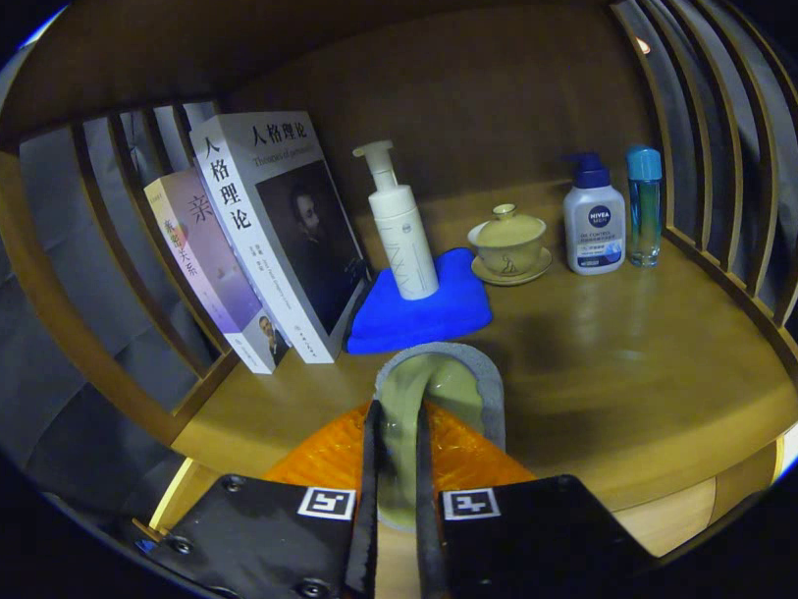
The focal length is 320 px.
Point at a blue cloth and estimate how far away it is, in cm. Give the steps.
Location: (399, 324)
Edges: (354, 323), (483, 284)
Span in pixels = √((483 − 354)² + (323 − 284)²) = 135 px
Physical span ≈ 13.2 cm
Distance from the camera = focal length × physical span / span in pixels = 320 × 13.2 / 135 = 31.3 cm
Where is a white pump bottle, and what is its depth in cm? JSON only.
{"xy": [395, 211], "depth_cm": 29.0}
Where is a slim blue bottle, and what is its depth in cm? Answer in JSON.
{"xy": [644, 157], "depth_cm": 21.5}
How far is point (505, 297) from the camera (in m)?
0.314
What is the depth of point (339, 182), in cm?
38.2
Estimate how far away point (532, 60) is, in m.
0.259
